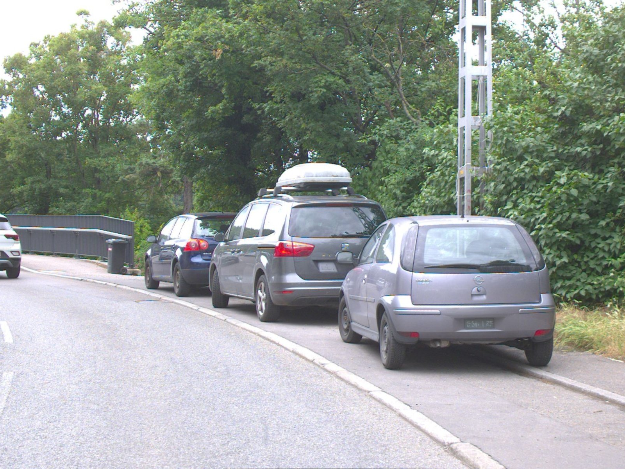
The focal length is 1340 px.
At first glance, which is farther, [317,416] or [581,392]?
[581,392]

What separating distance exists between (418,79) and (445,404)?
45.8 ft

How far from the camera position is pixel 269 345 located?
15323mm

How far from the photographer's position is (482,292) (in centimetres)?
1214

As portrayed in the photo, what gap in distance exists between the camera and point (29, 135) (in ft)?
164

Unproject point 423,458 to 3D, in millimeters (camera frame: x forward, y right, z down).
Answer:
(8317, 688, 1383)

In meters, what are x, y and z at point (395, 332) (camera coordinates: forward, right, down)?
(12.44, 0.77, 0.90)

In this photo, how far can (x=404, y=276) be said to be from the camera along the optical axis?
12.3 m

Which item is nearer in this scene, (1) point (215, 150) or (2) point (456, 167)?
(2) point (456, 167)

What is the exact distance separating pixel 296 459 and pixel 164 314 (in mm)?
12114

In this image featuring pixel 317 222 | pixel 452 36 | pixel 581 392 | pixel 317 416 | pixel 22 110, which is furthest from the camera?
pixel 22 110

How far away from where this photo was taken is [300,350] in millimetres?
14288

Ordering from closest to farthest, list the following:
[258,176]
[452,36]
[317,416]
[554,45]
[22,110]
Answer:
[317,416]
[554,45]
[452,36]
[258,176]
[22,110]

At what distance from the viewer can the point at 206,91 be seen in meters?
27.3

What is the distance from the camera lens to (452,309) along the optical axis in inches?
474

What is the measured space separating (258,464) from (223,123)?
23311 mm

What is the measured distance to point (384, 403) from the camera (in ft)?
34.9

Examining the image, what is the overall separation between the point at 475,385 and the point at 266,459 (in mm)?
3615

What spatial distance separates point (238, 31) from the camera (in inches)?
826

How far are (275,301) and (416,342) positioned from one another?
19.7 feet

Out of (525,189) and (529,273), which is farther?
(525,189)

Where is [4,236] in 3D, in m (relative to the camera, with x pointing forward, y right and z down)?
(30.67, -7.04, 0.05)

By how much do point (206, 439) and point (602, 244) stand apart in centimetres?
744
